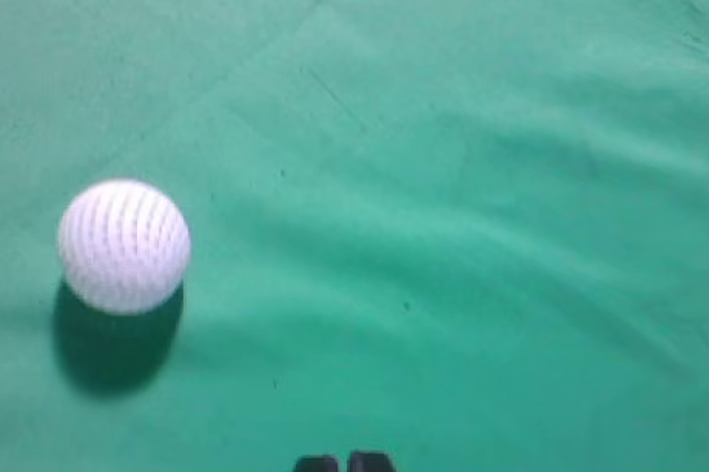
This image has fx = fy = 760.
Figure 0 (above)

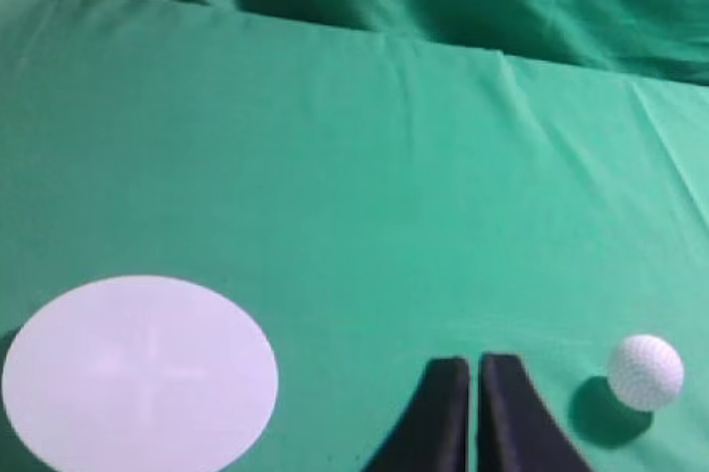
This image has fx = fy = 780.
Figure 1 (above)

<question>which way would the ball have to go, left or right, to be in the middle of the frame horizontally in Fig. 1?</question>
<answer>Left.</answer>
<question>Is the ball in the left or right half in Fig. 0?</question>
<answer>Left.</answer>
